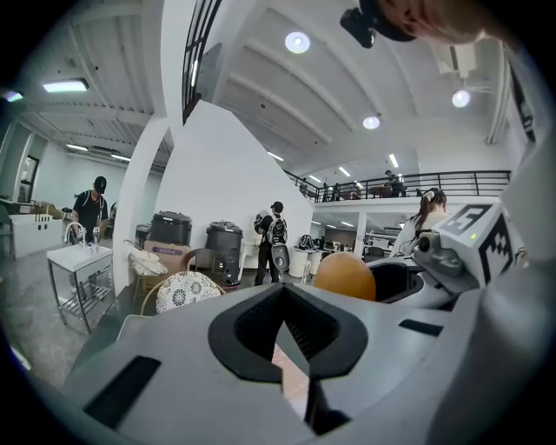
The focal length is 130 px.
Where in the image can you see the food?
(344, 276)

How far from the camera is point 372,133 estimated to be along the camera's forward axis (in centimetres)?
405.6

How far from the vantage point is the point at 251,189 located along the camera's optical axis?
2.81 metres

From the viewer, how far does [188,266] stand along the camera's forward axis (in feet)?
4.65

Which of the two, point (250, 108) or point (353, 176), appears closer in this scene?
point (250, 108)

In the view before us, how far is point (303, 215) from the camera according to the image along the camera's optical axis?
3732 mm

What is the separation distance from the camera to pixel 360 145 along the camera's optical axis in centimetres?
455.1

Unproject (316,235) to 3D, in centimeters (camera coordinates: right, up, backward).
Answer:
(271.7, -99.9, -933.4)

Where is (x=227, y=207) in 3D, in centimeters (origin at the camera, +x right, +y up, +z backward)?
(-104.7, 28.4, -252.1)

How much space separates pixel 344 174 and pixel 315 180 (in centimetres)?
202.7

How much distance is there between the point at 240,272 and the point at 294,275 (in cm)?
149.7

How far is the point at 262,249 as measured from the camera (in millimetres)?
2192

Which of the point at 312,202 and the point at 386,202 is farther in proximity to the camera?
the point at 312,202

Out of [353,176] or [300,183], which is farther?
[353,176]

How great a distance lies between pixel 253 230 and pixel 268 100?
16.164ft

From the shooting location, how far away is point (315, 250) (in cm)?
347.0

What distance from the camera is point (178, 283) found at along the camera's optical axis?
62.7 cm

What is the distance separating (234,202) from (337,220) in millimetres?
5725
